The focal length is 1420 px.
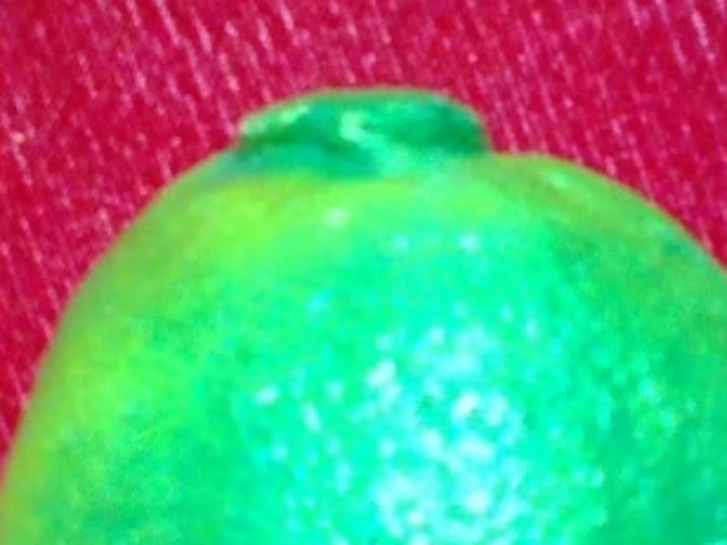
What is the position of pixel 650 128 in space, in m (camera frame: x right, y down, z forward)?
(0.028, -0.014, 0.142)

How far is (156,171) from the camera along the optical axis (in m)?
0.140

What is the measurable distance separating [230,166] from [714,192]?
2.39 inches

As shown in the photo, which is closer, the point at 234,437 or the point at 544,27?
the point at 234,437

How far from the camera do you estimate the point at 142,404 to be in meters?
0.083

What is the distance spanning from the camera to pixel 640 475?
80mm

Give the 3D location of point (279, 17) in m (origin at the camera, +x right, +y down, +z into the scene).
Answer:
(-0.008, -0.025, 0.140)

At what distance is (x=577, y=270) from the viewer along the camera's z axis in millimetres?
83

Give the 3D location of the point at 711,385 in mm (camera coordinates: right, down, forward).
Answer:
(21, 7, 85)

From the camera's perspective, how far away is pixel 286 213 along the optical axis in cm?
8.7

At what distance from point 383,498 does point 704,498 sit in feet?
0.064

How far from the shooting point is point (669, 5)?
14.1 centimetres

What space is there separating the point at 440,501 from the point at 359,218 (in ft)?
0.058

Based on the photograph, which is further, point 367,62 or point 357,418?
point 367,62

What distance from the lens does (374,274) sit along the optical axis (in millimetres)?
81

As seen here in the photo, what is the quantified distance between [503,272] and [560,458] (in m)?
0.011

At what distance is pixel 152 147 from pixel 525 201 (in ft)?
0.205

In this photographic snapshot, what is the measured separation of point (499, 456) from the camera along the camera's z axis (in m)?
0.077

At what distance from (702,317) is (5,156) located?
7.7cm

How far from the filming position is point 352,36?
14.1 cm

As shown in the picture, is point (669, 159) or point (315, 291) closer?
point (315, 291)
